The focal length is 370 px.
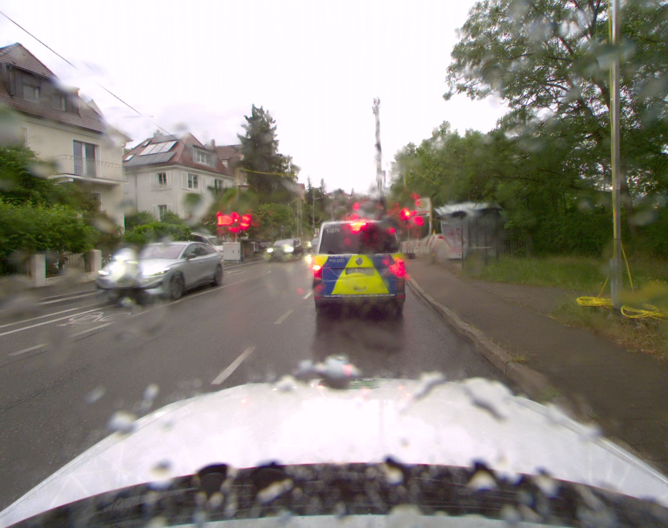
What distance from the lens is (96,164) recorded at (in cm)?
2203

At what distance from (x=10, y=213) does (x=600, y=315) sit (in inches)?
581

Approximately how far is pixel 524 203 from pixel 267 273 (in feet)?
44.4

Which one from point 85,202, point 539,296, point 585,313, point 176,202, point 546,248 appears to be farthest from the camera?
point 176,202

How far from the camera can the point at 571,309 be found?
5.59 m

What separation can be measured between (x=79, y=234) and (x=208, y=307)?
8.34 meters

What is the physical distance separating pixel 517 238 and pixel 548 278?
41.7 ft

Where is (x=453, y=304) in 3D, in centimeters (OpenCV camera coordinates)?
(255, 83, 786)

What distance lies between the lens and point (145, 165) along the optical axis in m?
35.5

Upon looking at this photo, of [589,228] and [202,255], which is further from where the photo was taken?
[589,228]

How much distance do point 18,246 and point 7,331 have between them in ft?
21.0

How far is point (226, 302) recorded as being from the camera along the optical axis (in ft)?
31.3

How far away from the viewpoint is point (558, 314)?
5.95 m

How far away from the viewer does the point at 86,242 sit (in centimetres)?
1371

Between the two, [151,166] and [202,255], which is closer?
[202,255]

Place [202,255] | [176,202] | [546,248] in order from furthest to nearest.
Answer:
[176,202] → [546,248] → [202,255]

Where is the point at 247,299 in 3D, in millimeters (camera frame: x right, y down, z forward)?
(-2250, 907, 9823)

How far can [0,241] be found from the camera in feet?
35.3

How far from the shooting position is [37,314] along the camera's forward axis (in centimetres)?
808

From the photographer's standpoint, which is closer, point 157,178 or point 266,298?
point 266,298

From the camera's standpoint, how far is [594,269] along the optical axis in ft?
39.2

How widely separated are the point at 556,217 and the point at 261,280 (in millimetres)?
13550

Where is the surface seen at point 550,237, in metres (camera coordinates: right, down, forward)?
(10.00, -1.23, 16.66)
